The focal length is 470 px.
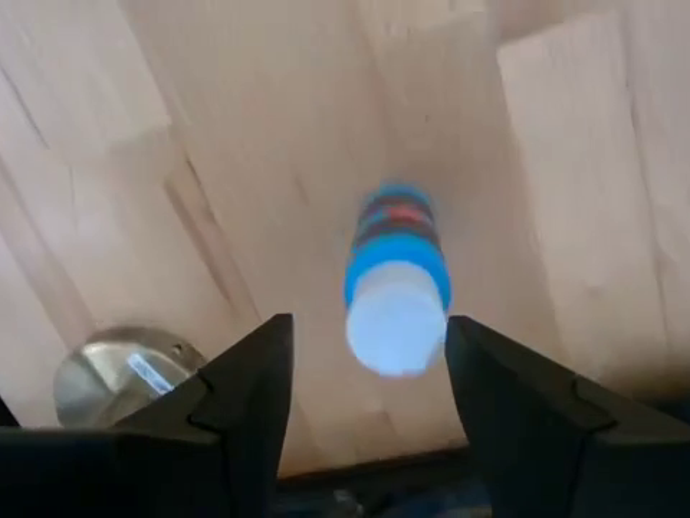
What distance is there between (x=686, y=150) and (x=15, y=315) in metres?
0.35

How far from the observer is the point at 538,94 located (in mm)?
192

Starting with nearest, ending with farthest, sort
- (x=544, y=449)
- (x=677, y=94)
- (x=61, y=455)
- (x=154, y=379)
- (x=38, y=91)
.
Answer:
(x=61, y=455), (x=544, y=449), (x=677, y=94), (x=38, y=91), (x=154, y=379)

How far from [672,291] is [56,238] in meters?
0.30

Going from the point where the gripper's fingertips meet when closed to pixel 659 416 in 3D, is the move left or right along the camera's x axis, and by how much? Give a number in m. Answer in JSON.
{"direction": "right", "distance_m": 0.035}

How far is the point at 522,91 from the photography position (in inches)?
7.58

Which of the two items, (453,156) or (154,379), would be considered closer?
(453,156)

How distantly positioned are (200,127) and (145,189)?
43mm

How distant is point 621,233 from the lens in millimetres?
209

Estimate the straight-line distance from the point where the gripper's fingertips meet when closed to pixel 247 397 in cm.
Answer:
4.8

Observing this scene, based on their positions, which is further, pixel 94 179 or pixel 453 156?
pixel 94 179

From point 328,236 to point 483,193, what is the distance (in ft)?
0.24

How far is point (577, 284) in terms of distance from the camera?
22.0 centimetres

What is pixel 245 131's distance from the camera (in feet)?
0.69

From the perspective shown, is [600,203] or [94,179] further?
[94,179]

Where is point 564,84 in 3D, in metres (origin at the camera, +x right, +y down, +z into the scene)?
(0.089, -0.071, 0.190)

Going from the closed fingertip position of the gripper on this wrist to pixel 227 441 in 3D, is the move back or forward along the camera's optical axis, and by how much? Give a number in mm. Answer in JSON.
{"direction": "back", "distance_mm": 51}

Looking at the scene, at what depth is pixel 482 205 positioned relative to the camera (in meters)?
0.21

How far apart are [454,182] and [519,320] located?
7.6 centimetres

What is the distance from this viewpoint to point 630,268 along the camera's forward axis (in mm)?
215

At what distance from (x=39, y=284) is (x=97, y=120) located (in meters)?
0.10

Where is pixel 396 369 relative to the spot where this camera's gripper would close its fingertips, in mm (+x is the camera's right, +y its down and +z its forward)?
(7, 13, 23)

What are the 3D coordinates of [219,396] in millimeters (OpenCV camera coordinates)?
(-18, 20, 66)

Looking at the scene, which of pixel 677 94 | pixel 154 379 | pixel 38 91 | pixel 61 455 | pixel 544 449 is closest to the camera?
pixel 61 455

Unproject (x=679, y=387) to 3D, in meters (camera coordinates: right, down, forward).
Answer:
(0.165, 0.063, 0.234)

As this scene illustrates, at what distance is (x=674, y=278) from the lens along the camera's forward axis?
0.702ft

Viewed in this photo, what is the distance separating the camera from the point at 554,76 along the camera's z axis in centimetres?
18.9
